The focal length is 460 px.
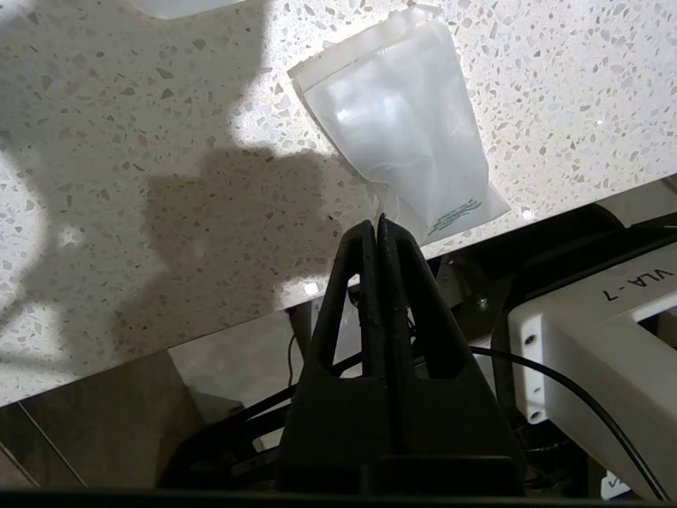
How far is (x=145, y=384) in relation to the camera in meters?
1.005

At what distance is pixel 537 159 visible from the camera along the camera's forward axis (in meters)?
0.218

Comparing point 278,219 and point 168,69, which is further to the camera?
point 278,219

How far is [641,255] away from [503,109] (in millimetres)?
274

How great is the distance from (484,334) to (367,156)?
0.235 meters

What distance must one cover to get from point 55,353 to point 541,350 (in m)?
0.345

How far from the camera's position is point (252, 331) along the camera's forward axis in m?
1.248

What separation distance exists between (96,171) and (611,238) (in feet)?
1.380

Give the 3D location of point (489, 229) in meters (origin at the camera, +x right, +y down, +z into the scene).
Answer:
(0.075, -0.012, 0.229)

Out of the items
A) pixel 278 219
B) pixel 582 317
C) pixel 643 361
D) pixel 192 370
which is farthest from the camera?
pixel 192 370

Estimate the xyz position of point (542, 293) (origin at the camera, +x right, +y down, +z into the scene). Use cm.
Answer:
(17.0, 3.3, 38.2)

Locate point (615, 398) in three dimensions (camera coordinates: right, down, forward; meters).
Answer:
(0.188, 0.098, 0.308)

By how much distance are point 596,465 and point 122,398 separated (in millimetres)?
794

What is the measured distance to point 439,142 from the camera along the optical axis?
17.5 centimetres

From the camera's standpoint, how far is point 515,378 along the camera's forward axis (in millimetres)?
390

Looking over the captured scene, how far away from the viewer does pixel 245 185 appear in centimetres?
18.9

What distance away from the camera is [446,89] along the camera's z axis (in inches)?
7.06

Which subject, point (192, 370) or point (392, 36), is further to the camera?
point (192, 370)

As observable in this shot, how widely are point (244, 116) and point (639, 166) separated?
0.657 ft

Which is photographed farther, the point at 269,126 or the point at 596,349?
the point at 596,349

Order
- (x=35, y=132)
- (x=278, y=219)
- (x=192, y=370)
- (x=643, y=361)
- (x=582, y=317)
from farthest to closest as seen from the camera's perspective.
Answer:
(x=192, y=370) → (x=582, y=317) → (x=643, y=361) → (x=278, y=219) → (x=35, y=132)

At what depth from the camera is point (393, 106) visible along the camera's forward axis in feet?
0.558

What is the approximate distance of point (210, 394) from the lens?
131.0 cm
